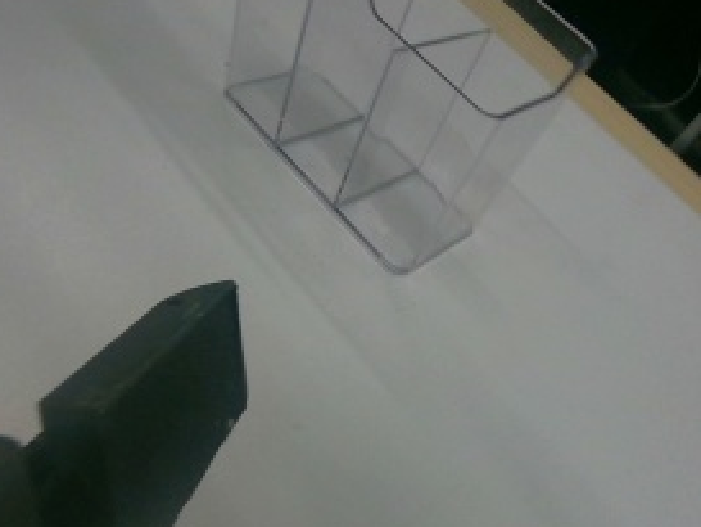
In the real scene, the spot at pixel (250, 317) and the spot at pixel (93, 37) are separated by 16 cm, point to point.
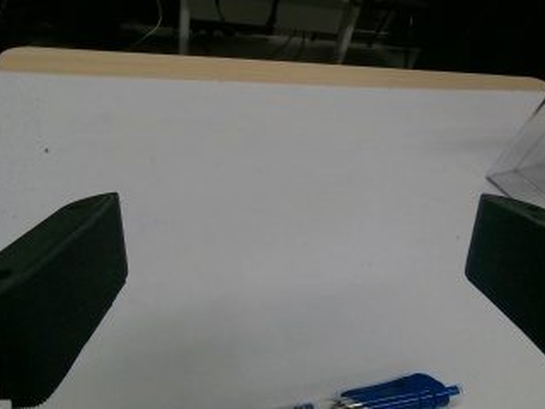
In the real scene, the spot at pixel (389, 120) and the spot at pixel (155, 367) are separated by 32 cm, point to point.
